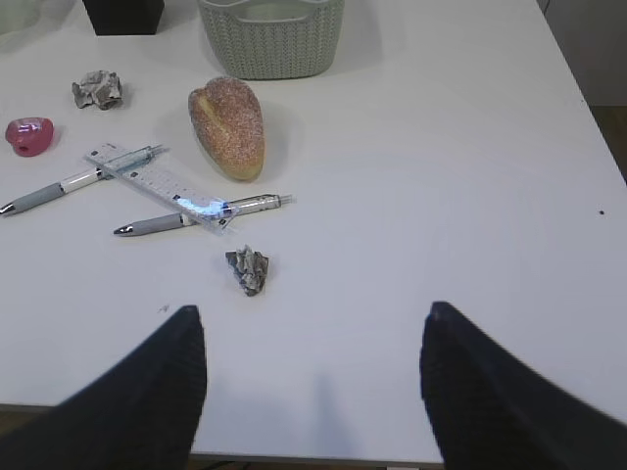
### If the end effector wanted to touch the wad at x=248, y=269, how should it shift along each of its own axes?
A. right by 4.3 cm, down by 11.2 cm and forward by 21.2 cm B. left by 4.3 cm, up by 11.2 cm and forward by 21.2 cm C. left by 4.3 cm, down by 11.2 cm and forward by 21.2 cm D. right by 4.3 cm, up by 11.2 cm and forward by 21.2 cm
C

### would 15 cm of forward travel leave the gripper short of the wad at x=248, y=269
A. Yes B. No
A

